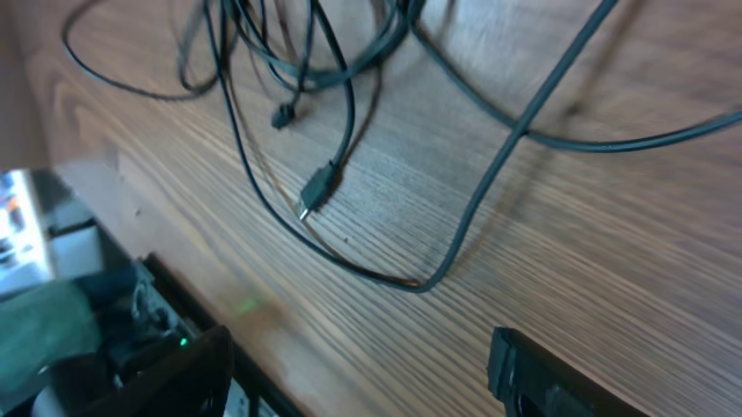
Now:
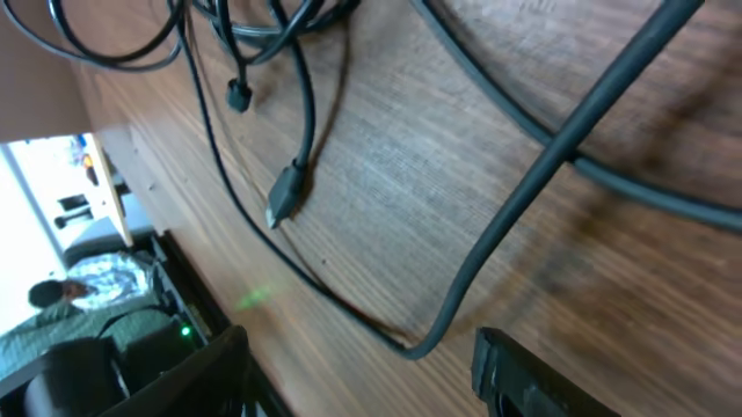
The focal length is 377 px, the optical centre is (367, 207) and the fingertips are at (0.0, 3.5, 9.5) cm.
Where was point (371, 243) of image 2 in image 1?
[391, 215]
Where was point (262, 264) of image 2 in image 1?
[277, 258]
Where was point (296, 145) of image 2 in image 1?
[329, 151]
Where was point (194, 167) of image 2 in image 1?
[206, 183]
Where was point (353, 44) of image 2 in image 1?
[384, 80]
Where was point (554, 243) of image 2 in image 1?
[518, 188]
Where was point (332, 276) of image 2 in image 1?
[352, 250]
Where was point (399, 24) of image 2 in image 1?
[419, 69]
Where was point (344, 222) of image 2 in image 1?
[368, 204]
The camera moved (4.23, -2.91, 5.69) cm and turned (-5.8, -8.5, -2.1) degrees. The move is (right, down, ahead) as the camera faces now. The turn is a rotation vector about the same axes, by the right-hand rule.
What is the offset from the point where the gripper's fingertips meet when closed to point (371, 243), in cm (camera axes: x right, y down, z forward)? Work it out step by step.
Match in image 1: (391, 215)
Lens distortion: small
Corrected for the turn = (391, 215) rotated by (5.8, 8.5, 2.1) degrees = (449, 178)
Disparity in x = 449 - 371 = 78 px
Pixels from centre = 449 - 367 = 82 px
Depth = (focal length × move right - pixels from centre × move ahead) / disparity = (377 × 4.23 - 82 × 5.69) / 78 = (1594.71 - 466.58) / 78 = 1128.13 / 78 = 14.5 cm
Right of the camera = (x - centre x) × depth / focal length = (371 - 367) × 14.5 / 377 = 0.2 cm
Down from the camera = (y - centre y) × depth / focal length = (243 - 207) × 14.5 / 377 = 1.4 cm
From the fingertips = (right, down, depth) - fingertips = (0.2, 1.4, 14.5) - (0.0, 3.5, 9.5) = (0.2, -2.1, 5.0) cm
Between the fingers? no
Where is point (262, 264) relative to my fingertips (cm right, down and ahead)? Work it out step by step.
Match in image 1: (277, 258)
Lens distortion: small
Corrected for the turn = (277, 258) rotated by (5.8, 8.5, 2.1) degrees = (334, 217)
Disparity in x = 334 - 262 = 72 px
Pixels from centre = 334 - 367 = -33 px
Depth = (focal length × move right - pixels from centre × move ahead) / disparity = (377 × 4.23 - (-33) × 5.69) / 72 = (1594.71 - (-187.77)) / 72 = 1782.48 / 72 = 24.8 cm
Right of the camera = (x - centre x) × depth / focal length = (262 - 367) × 24.8 / 377 = -6.9 cm
Down from the camera = (y - centre y) × depth / focal length = (264 - 207) × 24.8 / 377 = 3.7 cm
From the fingertips = (right, down, depth) - fingertips = (-6.9, 3.7, 24.8) - (0.0, 3.5, 9.5) = (-6.9, 0.2, 15.3) cm
Between the fingers? no
